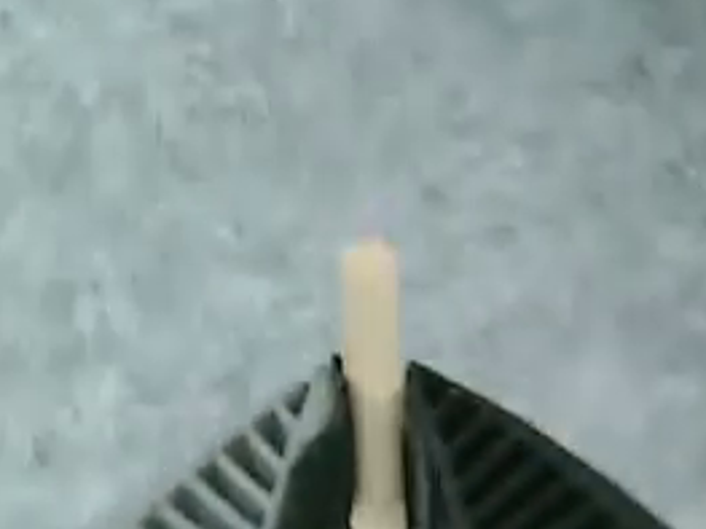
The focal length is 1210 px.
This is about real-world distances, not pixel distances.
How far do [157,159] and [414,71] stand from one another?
5.7 cm

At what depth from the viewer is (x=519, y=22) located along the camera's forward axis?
24.3 centimetres

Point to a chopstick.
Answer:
(371, 302)

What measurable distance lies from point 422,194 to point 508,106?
0.083ft

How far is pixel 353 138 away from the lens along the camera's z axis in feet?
0.822

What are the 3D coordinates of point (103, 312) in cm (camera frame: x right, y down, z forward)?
(-5.2, 1.0, 26.3)

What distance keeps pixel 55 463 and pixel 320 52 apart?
0.343 ft

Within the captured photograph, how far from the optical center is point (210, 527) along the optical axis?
0.105 metres

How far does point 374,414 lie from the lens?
0.432 feet

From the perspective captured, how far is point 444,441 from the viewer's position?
119mm

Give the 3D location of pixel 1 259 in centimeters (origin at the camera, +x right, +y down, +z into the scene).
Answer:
(-7.4, -0.1, 26.7)

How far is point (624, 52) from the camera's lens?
0.239 m

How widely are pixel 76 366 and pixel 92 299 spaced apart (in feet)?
0.049

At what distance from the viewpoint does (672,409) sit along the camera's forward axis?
24.3 cm

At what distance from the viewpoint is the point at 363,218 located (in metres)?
0.251
